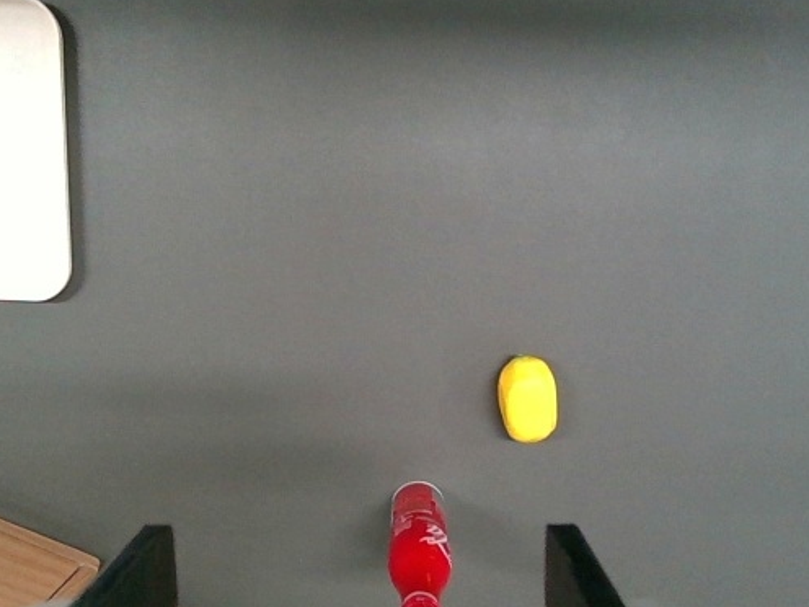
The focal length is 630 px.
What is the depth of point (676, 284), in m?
0.582
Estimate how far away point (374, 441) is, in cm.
61.0
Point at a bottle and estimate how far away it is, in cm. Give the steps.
Location: (419, 549)
Opposite edges: (389, 562), (450, 562)
Span in the image = 450 - 389 = 61 px
Real span ≈ 5.0 cm
Depth = focal length × real span / span in the image = 630 × 5.0 / 61 = 51.6 cm
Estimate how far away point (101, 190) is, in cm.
57.1
